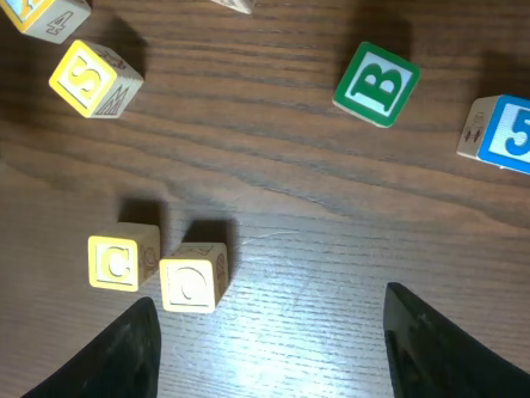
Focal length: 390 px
- the plain yellow block @ (196,268) forward distance from tips along the gripper's pointing direction (inches): 4
- the plain yellow block @ (196,268) left-right relation to gripper: left
